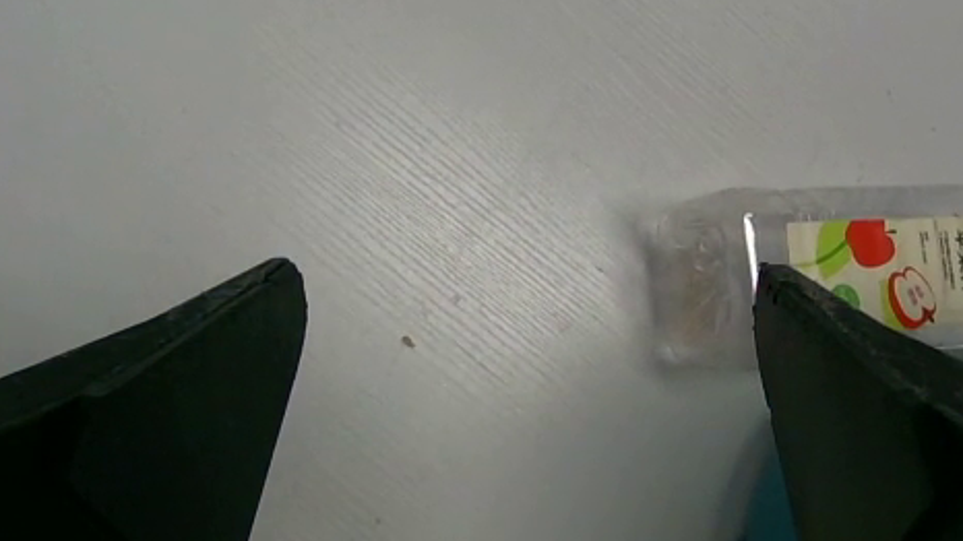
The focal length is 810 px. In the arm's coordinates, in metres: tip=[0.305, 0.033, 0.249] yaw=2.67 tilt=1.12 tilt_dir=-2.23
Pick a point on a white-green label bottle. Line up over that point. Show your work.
White-green label bottle: pixel (881, 275)
Spot straight below the gripper: (357, 323)
Gap right in the image ≈ 0.217 m
Gap up in the image ≈ 0.021 m
Image right, in the arm's axes = (cos(yaw), sin(yaw)) = (cos(2.67), sin(2.67)) = (-0.891, 0.454)
Image up, in the arm's axes = (-sin(yaw), cos(yaw)) = (-0.454, -0.891)
Move = gap right × image right + gap up × image up = 0.217 × (-0.891, 0.454) + 0.021 × (-0.454, -0.891) = (-0.203, 0.080) m
Goal = tip + move = (0.305, 0.033) + (-0.203, 0.080) = (0.102, 0.113) m
Distance to move = √((-0.203)² + 0.080²) = 0.218 m
Already lined up (within 0.02 m)? 0.218 ≥ 0.02, so no
